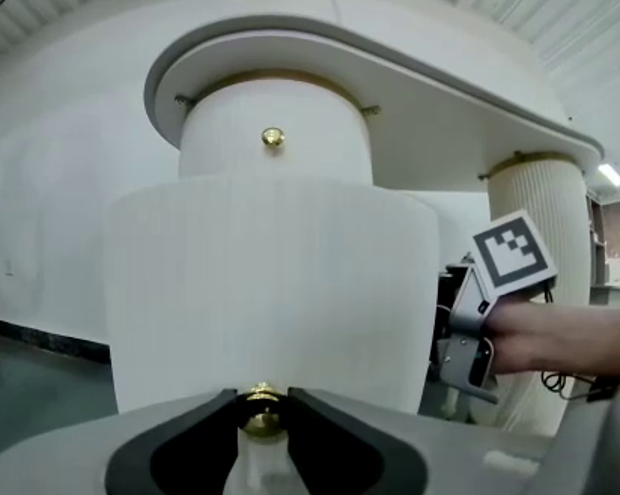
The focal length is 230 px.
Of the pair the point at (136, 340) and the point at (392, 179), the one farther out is the point at (392, 179).
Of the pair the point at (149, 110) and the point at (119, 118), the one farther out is the point at (119, 118).
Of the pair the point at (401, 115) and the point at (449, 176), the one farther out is the point at (449, 176).
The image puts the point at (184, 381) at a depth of 9.8 cm.
